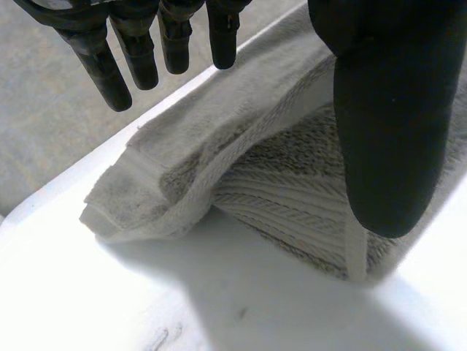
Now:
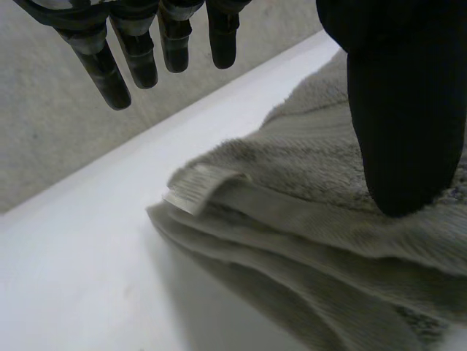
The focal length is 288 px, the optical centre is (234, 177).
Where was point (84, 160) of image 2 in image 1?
[153, 100]
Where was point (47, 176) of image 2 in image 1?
[123, 116]
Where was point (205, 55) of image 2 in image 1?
out of view
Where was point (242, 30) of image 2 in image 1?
out of view
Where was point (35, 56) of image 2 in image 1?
out of view
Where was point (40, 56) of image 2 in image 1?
out of view
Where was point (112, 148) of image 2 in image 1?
[177, 87]
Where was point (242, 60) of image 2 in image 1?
out of view
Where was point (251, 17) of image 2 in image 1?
out of view
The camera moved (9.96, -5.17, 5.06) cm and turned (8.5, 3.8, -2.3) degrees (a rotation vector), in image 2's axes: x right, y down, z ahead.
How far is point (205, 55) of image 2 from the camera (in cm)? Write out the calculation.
Match in image 1: out of view, so can't triangulate
Depth ≈ 69.0 cm
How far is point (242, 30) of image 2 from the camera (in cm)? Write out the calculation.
Match in image 1: out of view, so can't triangulate
Depth ≈ 72.0 cm
